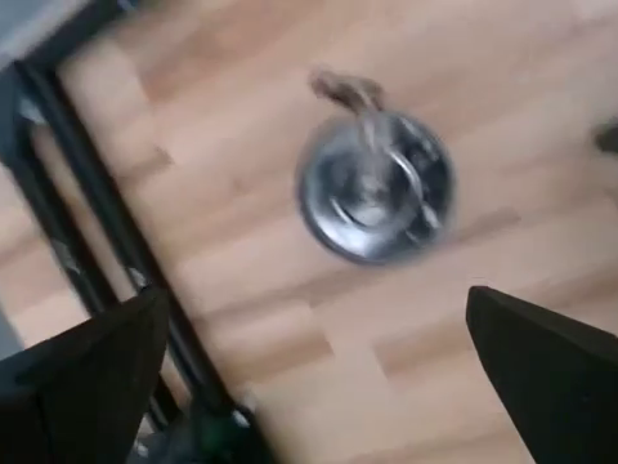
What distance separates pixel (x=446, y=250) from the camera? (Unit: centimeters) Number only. 28.8
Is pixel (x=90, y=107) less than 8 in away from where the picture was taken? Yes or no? No
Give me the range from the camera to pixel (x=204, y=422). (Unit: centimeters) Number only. 33.2
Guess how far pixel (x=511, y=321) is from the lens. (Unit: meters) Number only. 0.091
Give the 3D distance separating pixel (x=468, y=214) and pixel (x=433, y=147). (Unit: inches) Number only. 4.1
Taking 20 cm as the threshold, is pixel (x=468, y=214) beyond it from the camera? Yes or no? Yes
